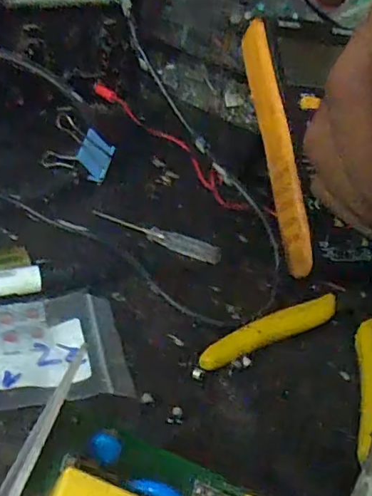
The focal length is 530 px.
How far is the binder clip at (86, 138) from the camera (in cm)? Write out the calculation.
Opposite edges: (44, 153), (107, 173)
Physical size across the view ≈ 5.1 cm
Size in pixels = √((107 - 44)² + (173 - 153)²) = 66 px
Depth = focal length × physical size / size in pixels = 530 × 5.1 / 66 = 41.0 cm
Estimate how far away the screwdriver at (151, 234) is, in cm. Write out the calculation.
Opposite edges: (92, 212), (221, 258)
Physical size across the view ≈ 8.8 cm
Size in pixels = √((221 - 92)² + (258 - 212)²) = 137 px
Depth = focal length × physical size / size in pixels = 530 × 8.8 / 137 = 34.0 cm
